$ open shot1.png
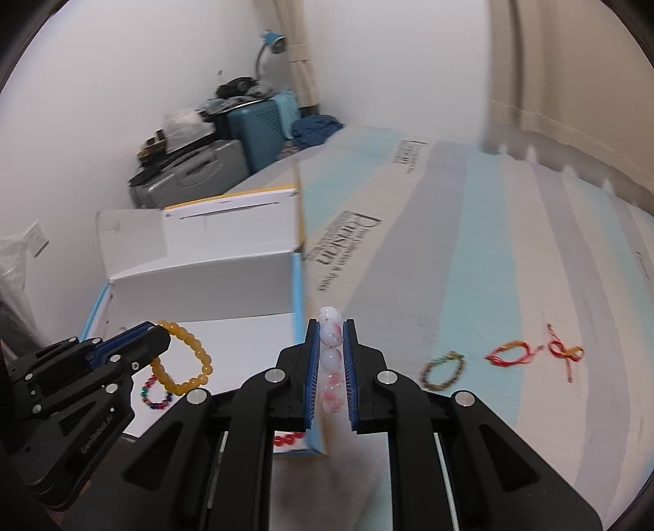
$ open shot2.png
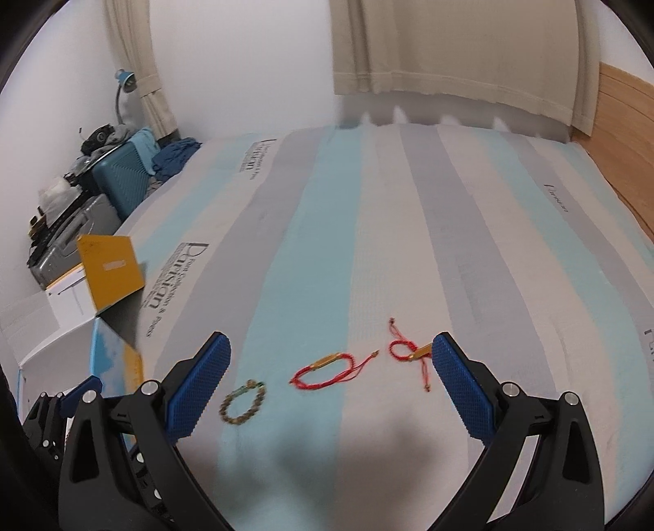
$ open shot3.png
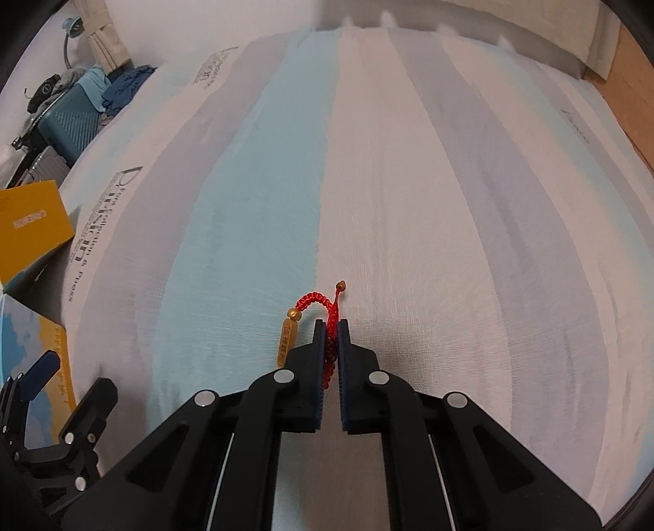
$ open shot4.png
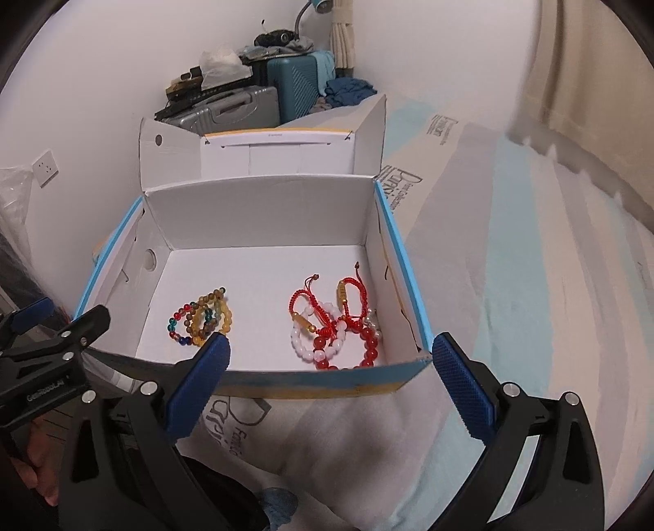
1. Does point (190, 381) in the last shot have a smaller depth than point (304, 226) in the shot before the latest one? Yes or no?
yes
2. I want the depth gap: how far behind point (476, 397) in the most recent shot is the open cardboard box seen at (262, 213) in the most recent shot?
10.7 in
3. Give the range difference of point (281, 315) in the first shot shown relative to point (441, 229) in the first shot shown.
-6.0 in
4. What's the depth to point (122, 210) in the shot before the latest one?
10.7 in
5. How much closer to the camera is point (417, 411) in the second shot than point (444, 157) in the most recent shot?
17.2 in
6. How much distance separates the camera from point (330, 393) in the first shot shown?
4.7 in
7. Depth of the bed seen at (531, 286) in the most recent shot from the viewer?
13.8 in
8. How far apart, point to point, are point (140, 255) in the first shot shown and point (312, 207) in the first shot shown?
17.6 in
